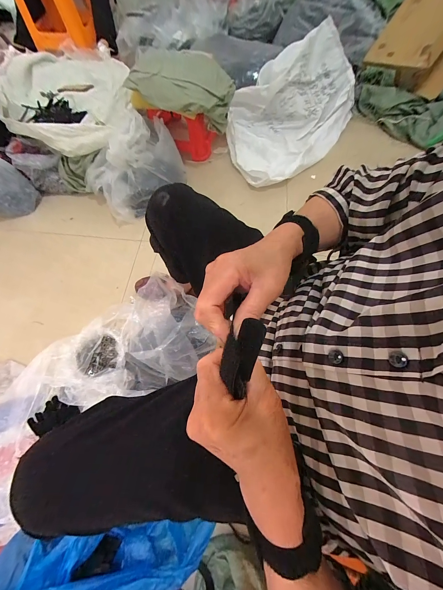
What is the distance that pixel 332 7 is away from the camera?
41.32 inches

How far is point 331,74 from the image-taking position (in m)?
1.116

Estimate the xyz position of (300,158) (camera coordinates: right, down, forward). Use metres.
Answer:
(0.375, -0.647, 1.101)

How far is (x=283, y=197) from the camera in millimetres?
1089

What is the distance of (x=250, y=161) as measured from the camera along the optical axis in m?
1.100

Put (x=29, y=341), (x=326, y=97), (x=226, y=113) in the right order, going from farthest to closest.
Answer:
1. (x=326, y=97)
2. (x=226, y=113)
3. (x=29, y=341)

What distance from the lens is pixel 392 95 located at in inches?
45.43

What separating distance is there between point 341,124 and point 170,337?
1394mm

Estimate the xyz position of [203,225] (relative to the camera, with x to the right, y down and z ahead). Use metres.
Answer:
(-0.037, -0.142, 0.473)

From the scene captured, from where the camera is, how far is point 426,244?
0.197 meters

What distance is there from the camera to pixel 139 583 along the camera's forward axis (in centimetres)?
50.0

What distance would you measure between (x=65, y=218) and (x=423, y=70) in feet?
6.134

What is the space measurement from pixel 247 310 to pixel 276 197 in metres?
1.027

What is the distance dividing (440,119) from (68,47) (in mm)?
2218

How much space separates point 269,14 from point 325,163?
857mm

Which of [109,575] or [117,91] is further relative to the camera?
[117,91]

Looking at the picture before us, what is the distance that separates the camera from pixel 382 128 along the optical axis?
3.821 ft

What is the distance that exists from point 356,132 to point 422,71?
0.434 m

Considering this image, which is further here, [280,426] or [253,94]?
[253,94]

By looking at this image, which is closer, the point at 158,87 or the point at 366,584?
the point at 366,584

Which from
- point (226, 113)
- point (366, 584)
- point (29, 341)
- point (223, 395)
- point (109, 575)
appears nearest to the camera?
point (223, 395)

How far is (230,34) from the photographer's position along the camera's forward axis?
1226 millimetres

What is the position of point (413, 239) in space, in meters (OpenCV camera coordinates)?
(0.170, -0.049, 0.205)
